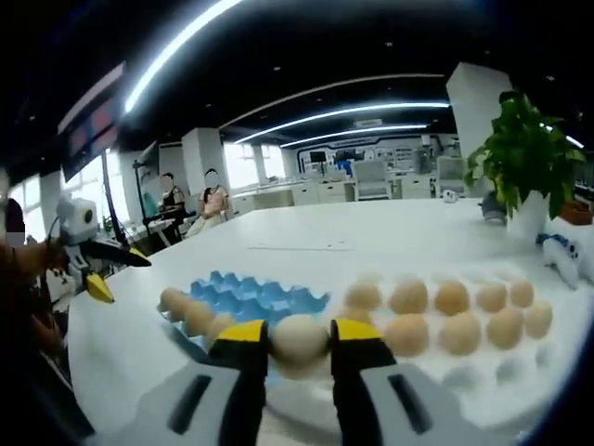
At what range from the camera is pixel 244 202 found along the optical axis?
320.8 centimetres

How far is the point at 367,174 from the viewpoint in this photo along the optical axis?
2248 millimetres

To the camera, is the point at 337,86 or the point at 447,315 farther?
the point at 337,86

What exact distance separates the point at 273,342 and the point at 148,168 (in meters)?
2.02

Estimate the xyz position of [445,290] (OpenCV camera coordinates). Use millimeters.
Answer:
(142, 59, 144)

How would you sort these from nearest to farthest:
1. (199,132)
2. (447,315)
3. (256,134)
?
(447,315) < (199,132) < (256,134)

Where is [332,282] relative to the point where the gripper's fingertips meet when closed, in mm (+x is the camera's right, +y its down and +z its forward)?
(40, 27, 166)

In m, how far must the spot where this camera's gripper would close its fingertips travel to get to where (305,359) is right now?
0.04

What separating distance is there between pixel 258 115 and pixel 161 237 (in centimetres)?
361.7

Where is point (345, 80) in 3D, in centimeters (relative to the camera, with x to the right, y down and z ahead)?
(82.7, -268.2, 266.7)

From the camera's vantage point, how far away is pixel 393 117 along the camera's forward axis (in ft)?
15.47

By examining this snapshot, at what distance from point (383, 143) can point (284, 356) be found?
6.60 m

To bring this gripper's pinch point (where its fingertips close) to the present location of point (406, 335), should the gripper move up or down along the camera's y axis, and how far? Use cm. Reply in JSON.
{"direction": "down", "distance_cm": 2.7}

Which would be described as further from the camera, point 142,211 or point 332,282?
point 142,211

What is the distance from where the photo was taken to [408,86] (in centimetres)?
266.6

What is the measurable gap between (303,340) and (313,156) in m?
5.59

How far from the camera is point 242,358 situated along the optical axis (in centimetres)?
6.2

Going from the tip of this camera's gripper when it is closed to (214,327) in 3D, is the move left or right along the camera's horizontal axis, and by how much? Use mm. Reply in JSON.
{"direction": "left", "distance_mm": 93}

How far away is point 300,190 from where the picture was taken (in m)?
2.71

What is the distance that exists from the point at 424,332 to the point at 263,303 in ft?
0.59

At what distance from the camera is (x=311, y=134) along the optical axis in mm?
5471

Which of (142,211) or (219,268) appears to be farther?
(142,211)

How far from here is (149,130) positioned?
109.87 inches

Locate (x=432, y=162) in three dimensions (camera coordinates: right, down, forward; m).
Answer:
(2.107, -1.071, 2.418)

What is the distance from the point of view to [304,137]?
217.29 inches

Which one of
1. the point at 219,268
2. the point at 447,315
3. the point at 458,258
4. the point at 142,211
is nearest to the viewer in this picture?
the point at 447,315

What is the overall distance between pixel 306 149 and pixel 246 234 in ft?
18.54
